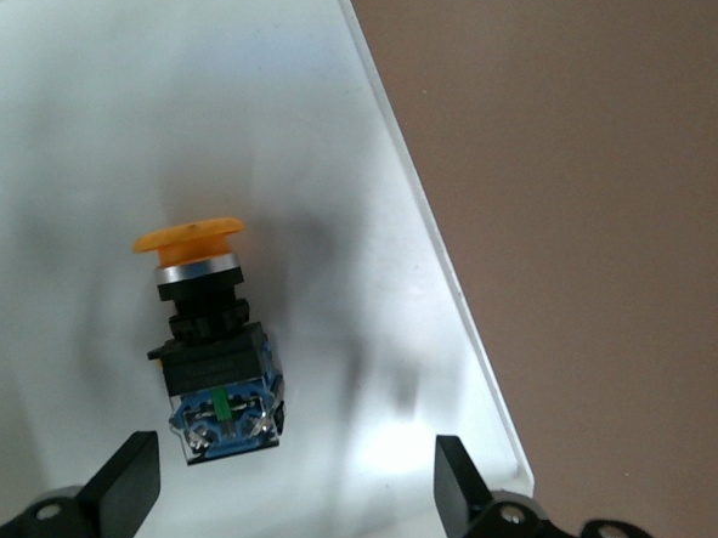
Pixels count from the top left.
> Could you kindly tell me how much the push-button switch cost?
I can't tell from the photo.
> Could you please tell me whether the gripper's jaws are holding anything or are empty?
The gripper's jaws are empty.
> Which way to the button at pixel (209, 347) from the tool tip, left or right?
Left
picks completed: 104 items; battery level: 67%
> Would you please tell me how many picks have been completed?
104 items have been picked so far.
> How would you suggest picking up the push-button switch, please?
Grip it gently around its solid black middle section, avoiding pressure on the clear-sided part at the end.
